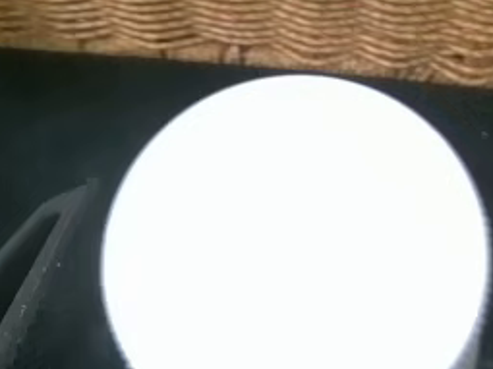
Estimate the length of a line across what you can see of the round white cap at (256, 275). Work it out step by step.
Physical size ≈ 4.1 cm
Edge pixels: (103, 250), (484, 314)
Apparent size = sqrt((484 - 103)^2 + (314 - 250)^2) = 386 px
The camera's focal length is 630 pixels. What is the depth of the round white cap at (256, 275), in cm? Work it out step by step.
Distance = focal length * physical size / apparent size = 630 * 4.1 / 386 = 6.7 cm
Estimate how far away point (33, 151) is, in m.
0.23
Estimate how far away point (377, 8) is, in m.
0.19
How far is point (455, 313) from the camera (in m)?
0.07
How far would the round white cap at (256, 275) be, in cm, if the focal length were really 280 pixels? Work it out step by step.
Distance = focal length * physical size / apparent size = 280 * 4.1 / 386 = 3.0 cm
